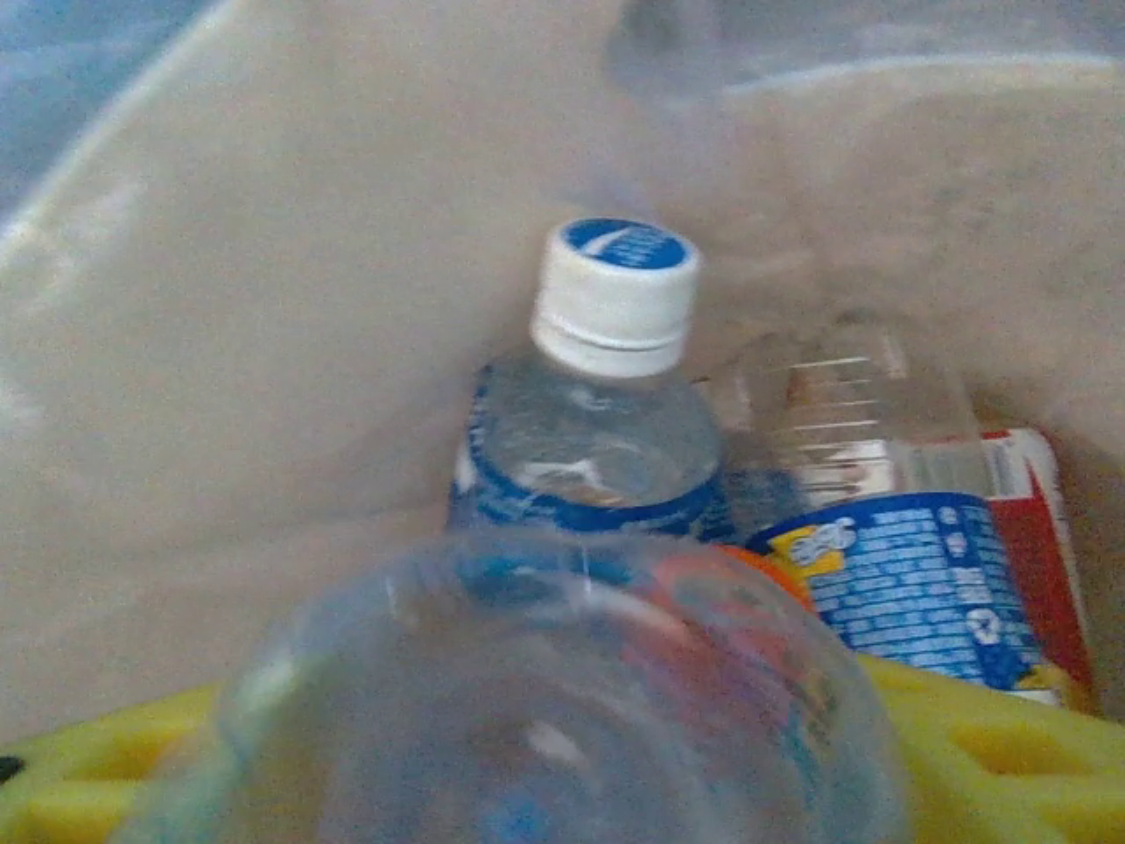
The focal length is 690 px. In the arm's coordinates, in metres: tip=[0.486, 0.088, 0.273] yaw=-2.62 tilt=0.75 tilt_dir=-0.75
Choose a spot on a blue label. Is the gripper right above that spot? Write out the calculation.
Blue label: pixel (607, 517)
Where the gripper would land: (575, 684)
Offset right in the picture ≈ -0.003 m
Offset up in the picture ≈ 0.027 m
Picture right, in the arm's axes = (cos(yaw), sin(yaw)) = (cos(-2.62), sin(-2.62)) = (-0.867, -0.498)
Picture up, in the arm's axes = (-sin(yaw), cos(yaw)) = (0.498, -0.867)
Move = offset right · picture right + offset up · picture up = -0.003 · (-0.867, -0.498) + 0.027 · (0.498, -0.867) = (0.016, -0.022) m
Goal = tip + move = (0.486, 0.088) + (0.016, -0.022) = (0.502, 0.066) m
Distance to move = √(0.016² + (-0.022)²) = 0.027 m
Lined up (within 0.02 m)? 0.027 ≥ 0.02, so no
